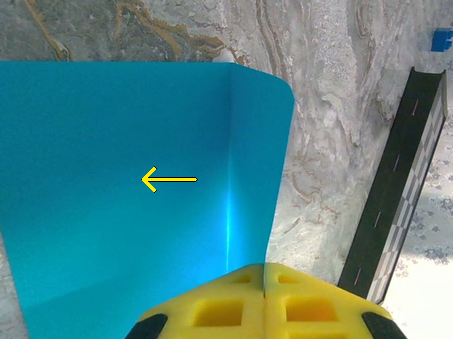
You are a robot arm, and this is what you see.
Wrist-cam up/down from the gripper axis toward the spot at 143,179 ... up
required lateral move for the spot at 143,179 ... left
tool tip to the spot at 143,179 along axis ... 3.7 cm
